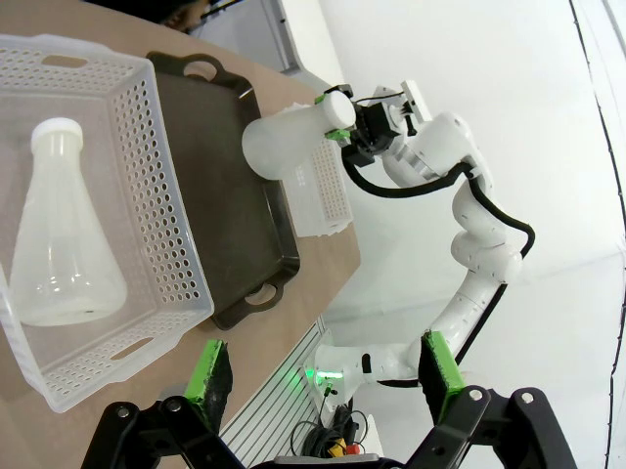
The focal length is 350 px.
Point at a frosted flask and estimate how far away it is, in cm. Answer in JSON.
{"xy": [279, 141], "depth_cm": 55.1}
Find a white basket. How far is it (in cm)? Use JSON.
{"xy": [103, 88], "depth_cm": 32.2}
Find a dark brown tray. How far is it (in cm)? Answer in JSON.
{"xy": [236, 209], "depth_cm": 55.6}
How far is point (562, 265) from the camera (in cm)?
163.6
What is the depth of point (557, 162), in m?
1.467
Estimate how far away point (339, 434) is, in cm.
103.6
